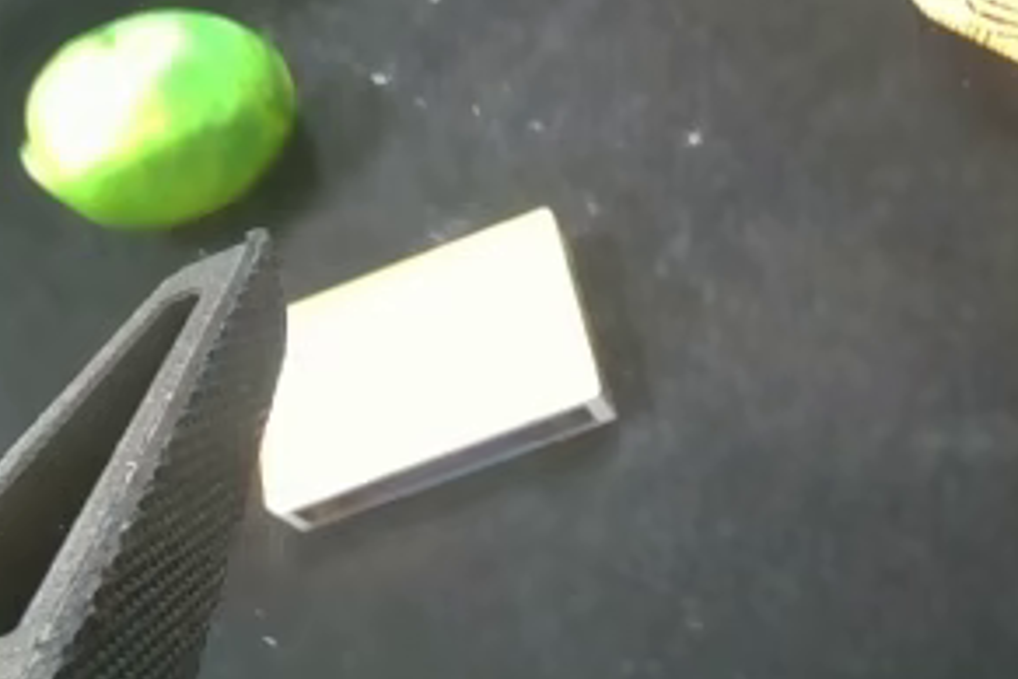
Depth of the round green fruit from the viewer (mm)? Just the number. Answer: 339
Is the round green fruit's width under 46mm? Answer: No
